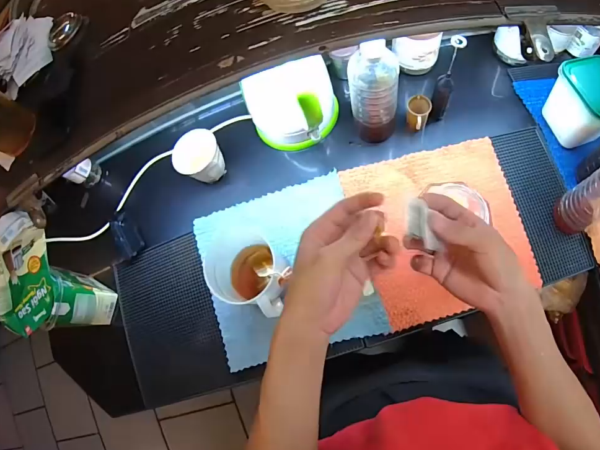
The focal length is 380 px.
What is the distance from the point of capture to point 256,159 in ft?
2.55

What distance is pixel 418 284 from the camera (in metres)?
0.59

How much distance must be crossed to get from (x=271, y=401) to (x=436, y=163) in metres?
0.49

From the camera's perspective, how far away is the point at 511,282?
0.32m

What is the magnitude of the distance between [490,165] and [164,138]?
73.6cm

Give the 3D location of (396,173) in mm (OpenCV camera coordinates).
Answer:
(167, -93, 655)

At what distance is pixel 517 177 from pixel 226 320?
0.59 m

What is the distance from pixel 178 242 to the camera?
71.4 cm

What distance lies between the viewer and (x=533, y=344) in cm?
31.5

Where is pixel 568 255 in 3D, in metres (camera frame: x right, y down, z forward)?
(0.477, 0.041, 0.560)

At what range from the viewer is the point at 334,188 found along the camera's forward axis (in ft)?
2.18

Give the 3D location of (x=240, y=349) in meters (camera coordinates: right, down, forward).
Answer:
(-0.108, 0.209, 0.632)

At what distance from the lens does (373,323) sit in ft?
1.95

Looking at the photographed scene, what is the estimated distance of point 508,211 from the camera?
1.958 feet

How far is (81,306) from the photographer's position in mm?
607
